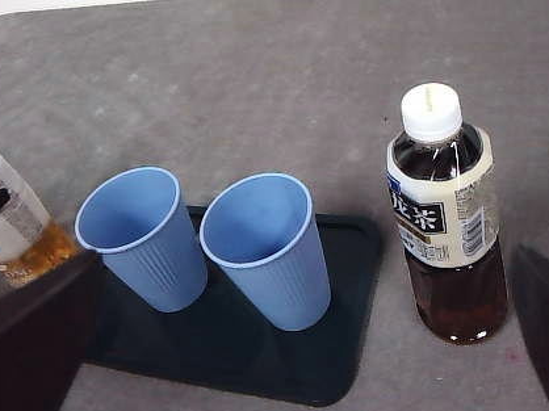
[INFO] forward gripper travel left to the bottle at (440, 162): 18.3cm
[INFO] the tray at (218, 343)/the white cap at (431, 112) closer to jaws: The white cap
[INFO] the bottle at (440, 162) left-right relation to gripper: Right
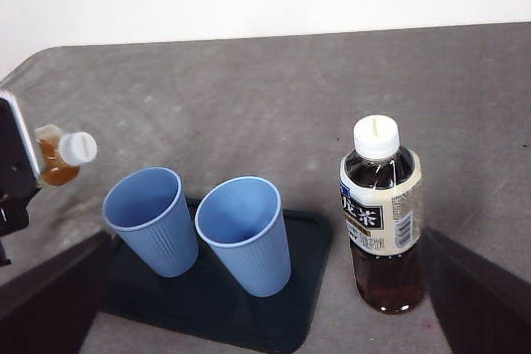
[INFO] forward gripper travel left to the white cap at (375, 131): 18.6cm
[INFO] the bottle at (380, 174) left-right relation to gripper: Right
